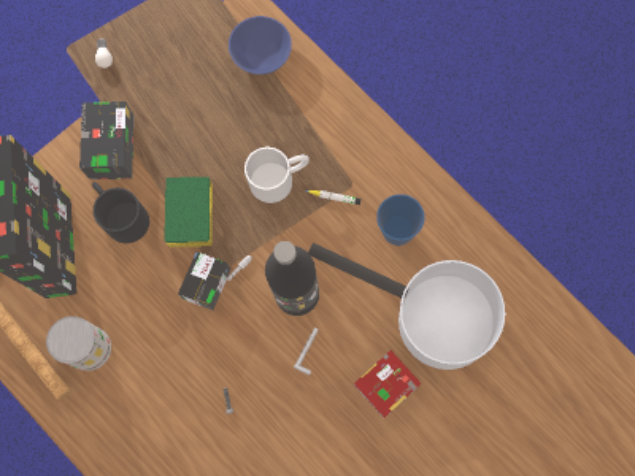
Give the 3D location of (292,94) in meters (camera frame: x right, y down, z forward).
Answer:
(-0.044, -0.260, 1.632)

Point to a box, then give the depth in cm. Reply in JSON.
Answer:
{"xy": [203, 281], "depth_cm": 150.0}

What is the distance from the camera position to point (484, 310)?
151.3 centimetres

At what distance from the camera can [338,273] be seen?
60.75 inches

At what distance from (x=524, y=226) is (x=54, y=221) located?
1.373 m

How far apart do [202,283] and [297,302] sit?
18.4 cm

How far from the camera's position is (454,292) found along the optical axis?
1.523m

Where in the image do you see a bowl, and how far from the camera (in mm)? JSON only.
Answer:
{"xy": [259, 45], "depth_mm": 1655}

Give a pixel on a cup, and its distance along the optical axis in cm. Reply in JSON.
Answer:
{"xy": [400, 219], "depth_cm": 156.0}

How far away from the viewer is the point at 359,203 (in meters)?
1.564

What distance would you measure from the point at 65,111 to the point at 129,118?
1.047 metres

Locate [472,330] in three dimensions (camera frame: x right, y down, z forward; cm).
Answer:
(26.3, 15.8, 150.4)

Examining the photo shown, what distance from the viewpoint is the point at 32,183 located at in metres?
1.394

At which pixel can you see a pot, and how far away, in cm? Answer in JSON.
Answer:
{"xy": [438, 308], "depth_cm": 151.7}

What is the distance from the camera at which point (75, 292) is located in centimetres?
154.2

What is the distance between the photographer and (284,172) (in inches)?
62.58

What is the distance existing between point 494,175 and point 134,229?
4.109 feet

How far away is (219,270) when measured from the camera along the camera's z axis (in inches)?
59.21
